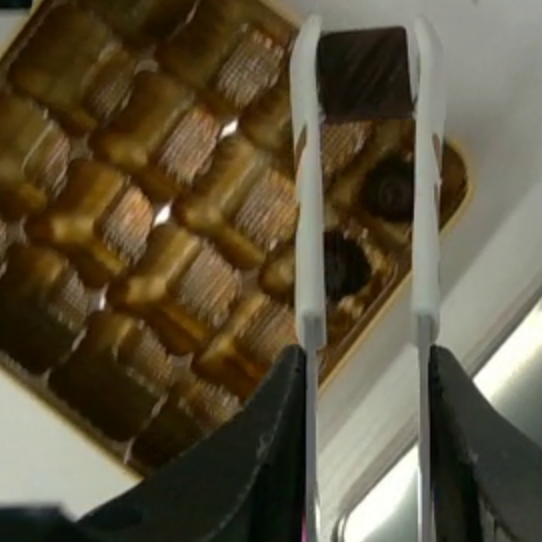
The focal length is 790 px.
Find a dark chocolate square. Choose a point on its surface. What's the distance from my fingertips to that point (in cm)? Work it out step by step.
Where the fingertips would meet: at (368, 359), depth: about 14.9 cm
Dark chocolate square: at (365, 73), depth: about 19.3 cm
Forward = object depth - fingertip depth = 19.3 - 14.9 = 4.4 cm
Right of the fingertips: about -0.1 cm
Down from the fingertips: about -6.4 cm
Distance = sqrt(forward^2 + right^2 + down^2) = sqrt(4.4^2 + (-0.1)^2 + (-6.4)^2) = 7.8 cm
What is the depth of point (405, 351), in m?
0.353
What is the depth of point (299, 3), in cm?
34.9
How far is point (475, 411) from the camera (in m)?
0.109
